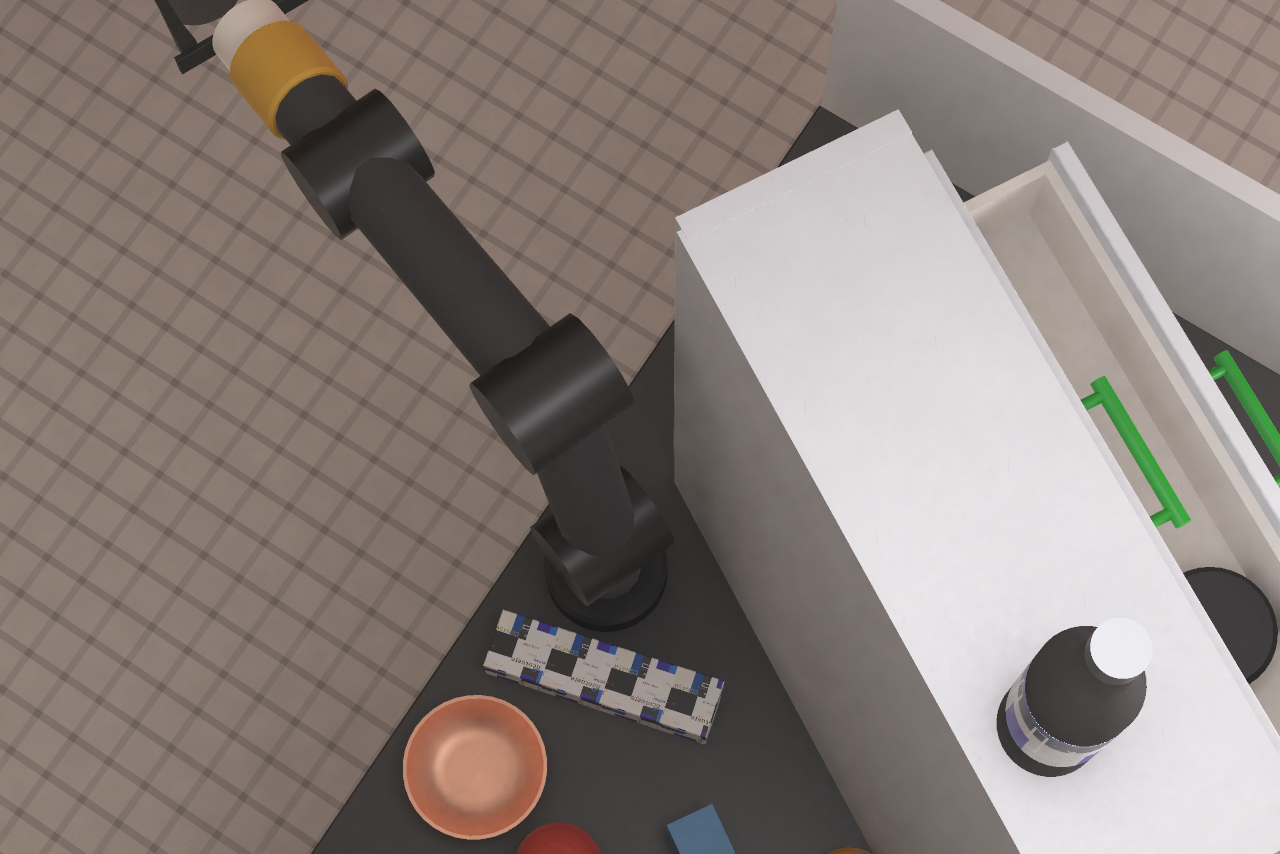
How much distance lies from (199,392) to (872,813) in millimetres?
1236

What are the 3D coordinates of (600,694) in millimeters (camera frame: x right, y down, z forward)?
(-32, 218, 1945)

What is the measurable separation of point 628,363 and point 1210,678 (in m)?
1.483

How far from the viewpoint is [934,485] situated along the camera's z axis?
1416 mm

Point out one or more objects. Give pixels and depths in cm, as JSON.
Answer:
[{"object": "box", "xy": [604, 677], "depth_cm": 194.9}, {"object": "bowl", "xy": [474, 767], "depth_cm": 196.4}]

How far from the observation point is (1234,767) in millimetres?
1367

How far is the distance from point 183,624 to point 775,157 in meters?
0.892

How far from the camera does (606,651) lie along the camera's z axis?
6.414 ft

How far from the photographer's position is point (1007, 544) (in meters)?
1.405

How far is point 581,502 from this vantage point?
1.748 metres

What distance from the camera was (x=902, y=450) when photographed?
1.422 meters

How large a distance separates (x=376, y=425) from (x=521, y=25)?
0.536 metres

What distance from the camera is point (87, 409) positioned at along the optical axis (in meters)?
2.800

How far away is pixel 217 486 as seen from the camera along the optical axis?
277.2 cm

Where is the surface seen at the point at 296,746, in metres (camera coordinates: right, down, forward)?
(-0.386, 0.359, 2.686)

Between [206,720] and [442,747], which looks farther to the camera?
[206,720]

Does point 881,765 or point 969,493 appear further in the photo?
point 881,765

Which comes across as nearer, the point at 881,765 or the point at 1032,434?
the point at 1032,434
